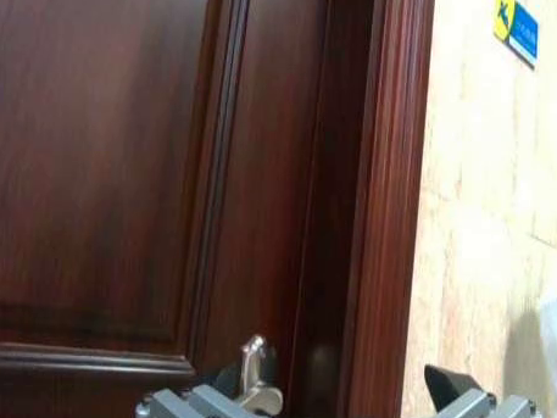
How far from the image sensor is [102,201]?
0.39 m

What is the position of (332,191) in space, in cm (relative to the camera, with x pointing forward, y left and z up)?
(47.1, -6.5, 1.5)

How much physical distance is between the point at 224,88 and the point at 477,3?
36.6 centimetres

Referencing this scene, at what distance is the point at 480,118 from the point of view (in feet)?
1.76

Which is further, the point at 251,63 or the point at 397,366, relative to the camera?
the point at 251,63

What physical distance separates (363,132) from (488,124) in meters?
0.23

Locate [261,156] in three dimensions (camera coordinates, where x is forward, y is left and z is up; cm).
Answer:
(47.8, 1.8, 4.6)

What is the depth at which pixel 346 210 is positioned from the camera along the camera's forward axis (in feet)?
1.45

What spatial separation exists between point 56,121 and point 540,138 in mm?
666

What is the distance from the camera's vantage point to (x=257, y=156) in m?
0.48

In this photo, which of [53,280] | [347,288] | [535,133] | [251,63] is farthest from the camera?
[535,133]

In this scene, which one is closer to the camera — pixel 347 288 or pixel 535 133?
pixel 347 288

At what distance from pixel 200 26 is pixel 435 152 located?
0.30 metres

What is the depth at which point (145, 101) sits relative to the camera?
419mm

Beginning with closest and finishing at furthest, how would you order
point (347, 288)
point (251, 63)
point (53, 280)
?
point (53, 280)
point (347, 288)
point (251, 63)

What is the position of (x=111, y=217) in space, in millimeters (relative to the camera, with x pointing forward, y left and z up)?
(396, 159, -7)

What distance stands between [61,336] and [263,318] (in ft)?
0.67

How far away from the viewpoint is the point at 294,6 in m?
0.51

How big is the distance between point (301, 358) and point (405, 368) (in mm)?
120

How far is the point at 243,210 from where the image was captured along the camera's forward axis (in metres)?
0.46

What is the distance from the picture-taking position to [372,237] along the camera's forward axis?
1.371ft

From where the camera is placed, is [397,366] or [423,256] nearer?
[397,366]

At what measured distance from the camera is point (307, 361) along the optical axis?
1.486ft
